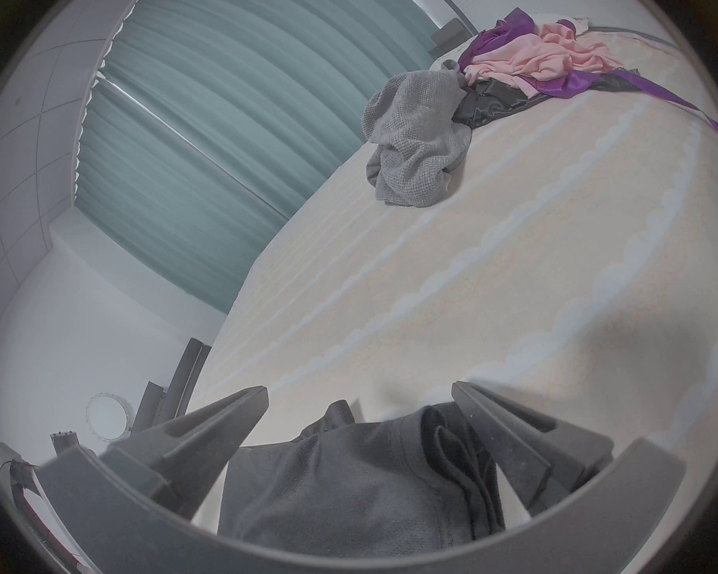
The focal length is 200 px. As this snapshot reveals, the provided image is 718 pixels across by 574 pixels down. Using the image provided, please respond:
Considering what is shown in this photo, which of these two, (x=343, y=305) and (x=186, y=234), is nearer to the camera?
(x=343, y=305)

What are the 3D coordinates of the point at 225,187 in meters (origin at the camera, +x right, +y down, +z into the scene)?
(-1.016, -0.764, 1.280)

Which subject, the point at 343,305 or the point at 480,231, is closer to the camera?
the point at 480,231

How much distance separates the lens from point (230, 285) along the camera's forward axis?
1.950 meters

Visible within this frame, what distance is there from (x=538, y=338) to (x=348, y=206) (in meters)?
0.410

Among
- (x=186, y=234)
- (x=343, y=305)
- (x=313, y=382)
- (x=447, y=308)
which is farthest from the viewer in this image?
(x=186, y=234)

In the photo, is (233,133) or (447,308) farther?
(233,133)

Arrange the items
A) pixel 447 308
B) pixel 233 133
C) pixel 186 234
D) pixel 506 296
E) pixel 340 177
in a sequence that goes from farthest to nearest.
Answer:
pixel 186 234, pixel 233 133, pixel 340 177, pixel 447 308, pixel 506 296

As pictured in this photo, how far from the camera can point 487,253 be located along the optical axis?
126 mm

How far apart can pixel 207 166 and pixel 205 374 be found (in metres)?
1.438

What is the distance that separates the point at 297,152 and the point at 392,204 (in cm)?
129.2

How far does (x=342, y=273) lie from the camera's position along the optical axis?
10.35 inches

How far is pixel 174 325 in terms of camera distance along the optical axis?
167.4 cm

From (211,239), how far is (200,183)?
52.7 cm

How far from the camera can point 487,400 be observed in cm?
6.6

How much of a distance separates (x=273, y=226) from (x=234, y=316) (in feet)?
3.355

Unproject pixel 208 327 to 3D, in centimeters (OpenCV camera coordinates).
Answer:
(-174.0, 47.4, 198.7)

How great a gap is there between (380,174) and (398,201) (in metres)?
0.074

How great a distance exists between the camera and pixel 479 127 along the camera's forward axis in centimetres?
22.3

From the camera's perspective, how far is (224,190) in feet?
4.240

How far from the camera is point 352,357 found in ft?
0.547

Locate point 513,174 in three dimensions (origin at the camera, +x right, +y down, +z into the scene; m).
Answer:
(0.138, -0.099, 0.139)

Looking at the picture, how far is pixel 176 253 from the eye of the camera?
1.605 metres
